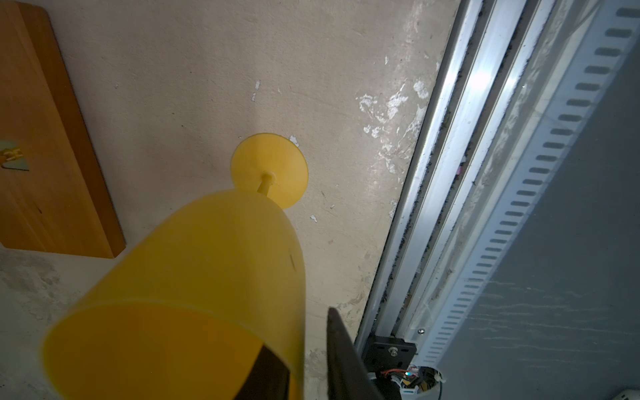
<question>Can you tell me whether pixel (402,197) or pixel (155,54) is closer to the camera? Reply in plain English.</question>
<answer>Between pixel (402,197) and pixel (155,54), the one more in the foreground is pixel (155,54).</answer>
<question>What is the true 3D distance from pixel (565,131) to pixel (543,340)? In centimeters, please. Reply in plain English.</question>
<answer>A string stretched from pixel (565,131) to pixel (543,340) would measure 28.9cm.</answer>
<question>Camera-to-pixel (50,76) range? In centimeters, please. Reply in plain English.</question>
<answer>Pixel (50,76) is at a depth of 17.0cm.</answer>
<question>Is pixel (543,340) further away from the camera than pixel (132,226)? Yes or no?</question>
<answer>yes</answer>
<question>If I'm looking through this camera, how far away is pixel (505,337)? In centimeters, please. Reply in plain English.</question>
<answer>Pixel (505,337) is at a depth of 31.1cm.</answer>
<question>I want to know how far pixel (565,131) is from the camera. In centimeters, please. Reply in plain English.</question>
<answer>The camera is separated from pixel (565,131) by 19.1cm.</answer>
